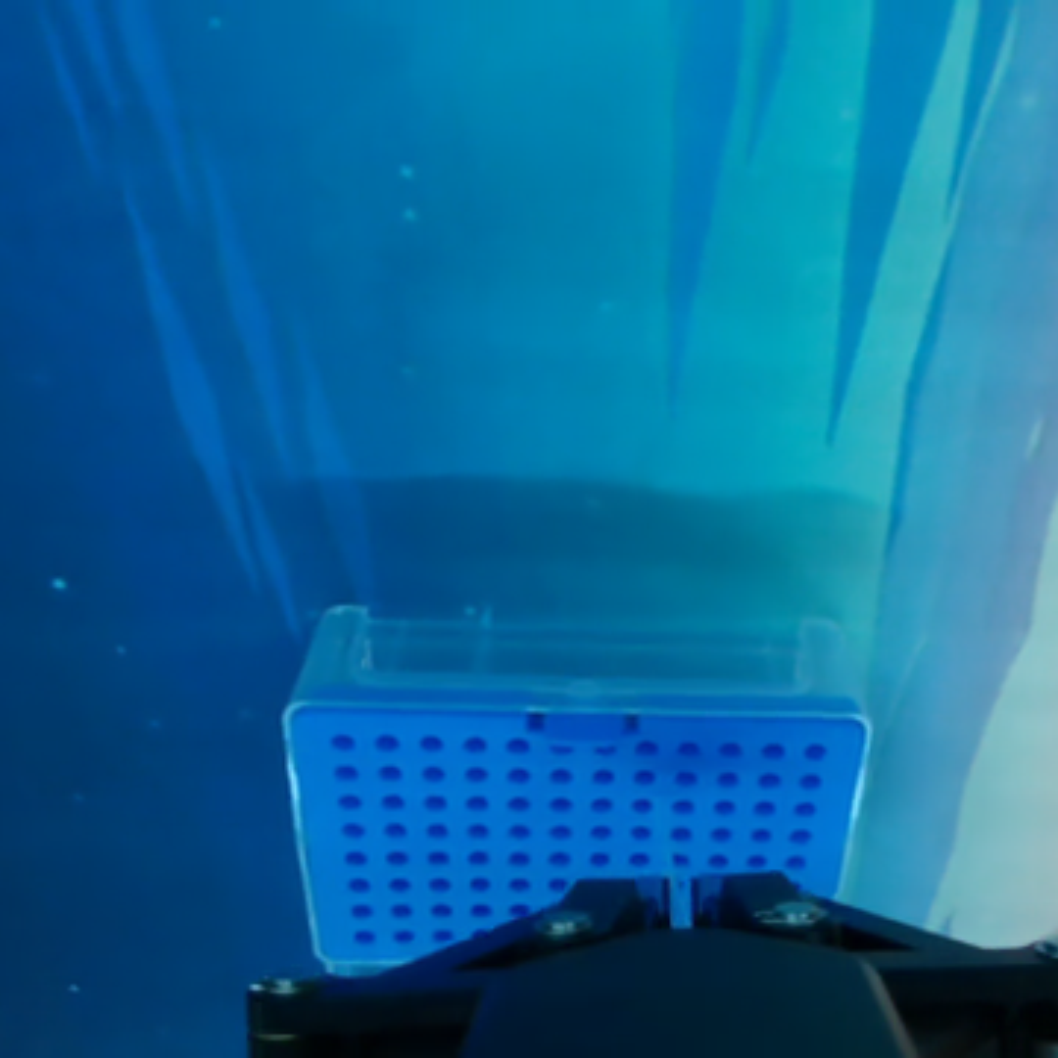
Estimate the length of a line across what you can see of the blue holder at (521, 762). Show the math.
Actual size ~ 12.3 cm
Edge pixels: (292, 790), (859, 790)
Size in the image = 859 - 292 = 567 px
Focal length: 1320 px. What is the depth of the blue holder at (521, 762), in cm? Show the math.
Depth = focal length * actual size / size in the image = 1320 * 12.3 / 567 = 28.6 cm
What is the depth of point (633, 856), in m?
0.30
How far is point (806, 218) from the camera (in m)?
0.25
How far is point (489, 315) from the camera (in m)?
0.26
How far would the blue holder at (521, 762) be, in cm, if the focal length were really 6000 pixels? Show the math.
Depth = focal length * actual size / size in the image = 6000 * 12.3 / 567 = 130.2 cm
